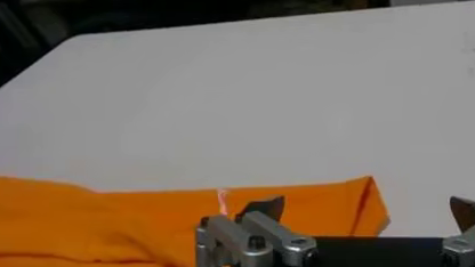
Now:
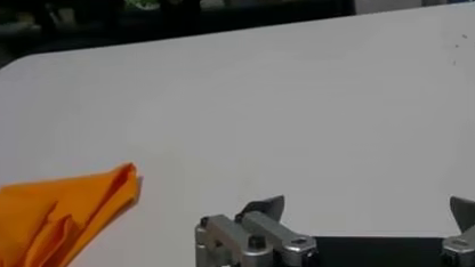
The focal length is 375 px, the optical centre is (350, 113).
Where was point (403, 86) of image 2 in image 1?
[419, 91]
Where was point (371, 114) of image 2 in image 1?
[385, 120]
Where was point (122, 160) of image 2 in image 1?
[159, 149]
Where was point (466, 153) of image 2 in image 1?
[471, 168]
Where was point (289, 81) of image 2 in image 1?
[311, 78]
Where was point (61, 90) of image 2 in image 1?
[105, 74]
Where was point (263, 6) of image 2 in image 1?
out of view
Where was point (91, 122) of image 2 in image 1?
[132, 109]
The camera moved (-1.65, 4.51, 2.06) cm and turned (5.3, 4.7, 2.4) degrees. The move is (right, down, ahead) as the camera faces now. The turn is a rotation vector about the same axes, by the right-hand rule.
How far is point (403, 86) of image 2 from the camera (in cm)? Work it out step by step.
Same point in image 1: (419, 91)
Lens distortion: small
Without the rotation = (419, 91) rotated by (-5.3, -4.7, -2.4) degrees = (387, 124)
Disparity in y = 124 − 86 = 38 px
Pixels from centre = 124 − 113 = 11 px
Depth = (focal length × move down − pixels from centre × move ahead) ÷ disparity = (375 × 4.51 − 11 × 2.06) ÷ 38 = (1691.25 − 22.66) ÷ 38 = 1668.59 ÷ 38 = 43.9 cm
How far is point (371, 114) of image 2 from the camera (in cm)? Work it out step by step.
Same point in image 1: (385, 120)
Lens distortion: small
Without the rotation = (385, 120) rotated by (-5.3, -4.7, -2.4) degrees = (355, 154)
Disparity in y = 154 − 114 = 40 px
Pixels from centre = 154 − 113 = 41 px
Depth = (focal length × move down − pixels from centre × move ahead) ÷ disparity = (375 × 4.51 − 41 × 2.06) ÷ 40 = (1691.25 − 84.46) ÷ 40 = 1606.79 ÷ 40 = 40.2 cm
